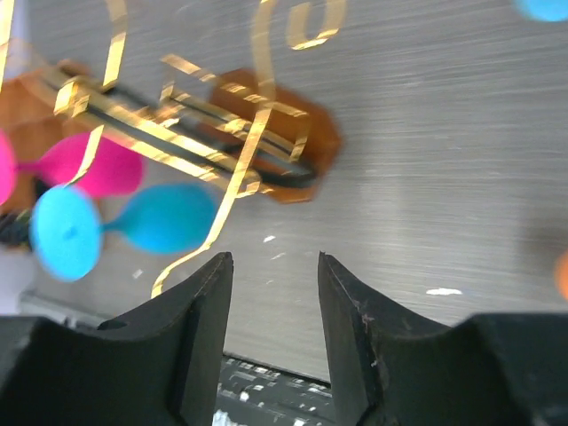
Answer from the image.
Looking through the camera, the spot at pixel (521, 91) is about 35.8 cm away.
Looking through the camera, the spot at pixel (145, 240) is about 33.5 cm away.
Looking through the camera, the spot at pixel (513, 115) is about 36.3 cm away.
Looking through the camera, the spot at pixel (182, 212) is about 35.9 cm away.
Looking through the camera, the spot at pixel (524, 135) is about 36.0 cm away.
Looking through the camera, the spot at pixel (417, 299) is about 42.0 cm away.
